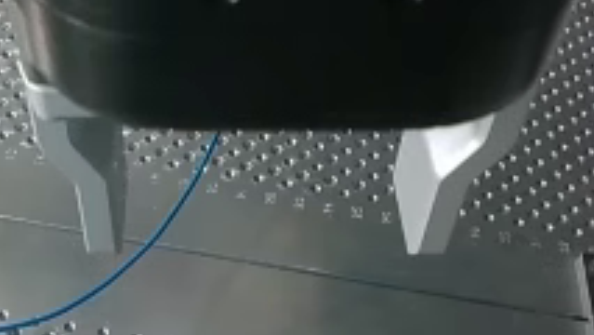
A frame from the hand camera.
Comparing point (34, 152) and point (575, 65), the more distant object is point (575, 65).
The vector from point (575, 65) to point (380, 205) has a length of 0.242 m.
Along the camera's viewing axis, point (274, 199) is 0.576 m out.
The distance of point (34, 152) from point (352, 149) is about 0.226 m.
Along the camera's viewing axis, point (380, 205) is 0.589 m out.
